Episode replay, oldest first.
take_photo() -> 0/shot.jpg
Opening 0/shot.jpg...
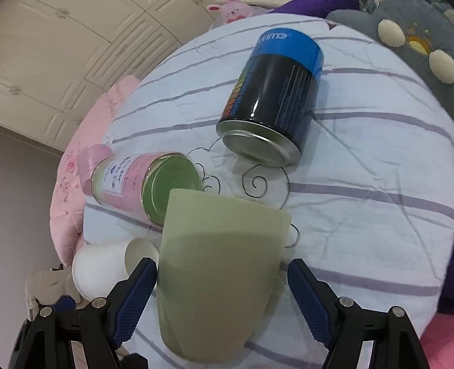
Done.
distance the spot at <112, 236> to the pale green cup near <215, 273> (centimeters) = 22.8
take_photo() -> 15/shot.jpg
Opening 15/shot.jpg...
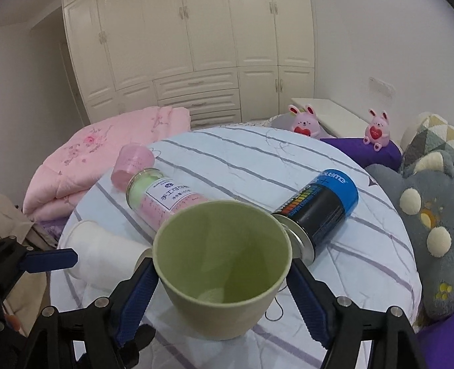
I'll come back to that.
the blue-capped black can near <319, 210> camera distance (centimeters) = 17.6
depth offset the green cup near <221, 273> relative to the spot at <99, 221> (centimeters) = -11.6
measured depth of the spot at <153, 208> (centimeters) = 20.4
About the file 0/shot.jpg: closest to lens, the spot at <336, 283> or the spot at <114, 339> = spot at <114, 339>
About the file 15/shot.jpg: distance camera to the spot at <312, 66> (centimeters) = 169.1
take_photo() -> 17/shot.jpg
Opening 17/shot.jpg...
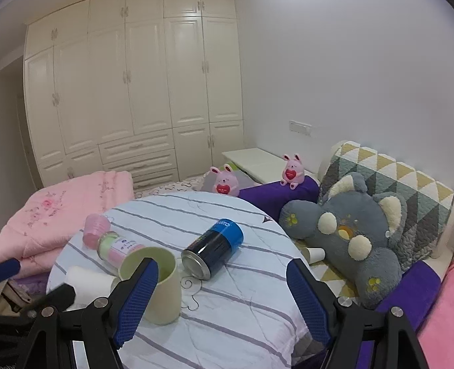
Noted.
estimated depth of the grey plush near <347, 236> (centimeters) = 64.9
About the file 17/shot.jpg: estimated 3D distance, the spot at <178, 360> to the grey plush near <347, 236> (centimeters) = 69.7
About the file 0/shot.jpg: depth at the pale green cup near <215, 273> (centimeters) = 9.1
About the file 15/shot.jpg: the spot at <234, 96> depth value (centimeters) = 186.0
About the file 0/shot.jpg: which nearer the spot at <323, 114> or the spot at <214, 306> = spot at <214, 306>
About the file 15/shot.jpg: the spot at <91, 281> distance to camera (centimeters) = 16.0
